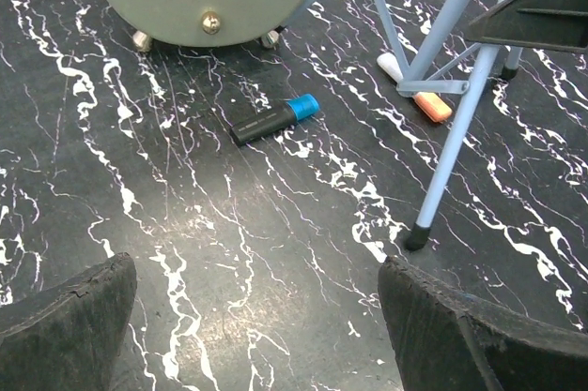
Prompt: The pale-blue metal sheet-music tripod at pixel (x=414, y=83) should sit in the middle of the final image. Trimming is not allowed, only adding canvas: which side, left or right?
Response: right

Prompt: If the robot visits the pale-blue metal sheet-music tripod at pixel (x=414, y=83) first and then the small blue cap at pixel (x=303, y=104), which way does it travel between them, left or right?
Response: left

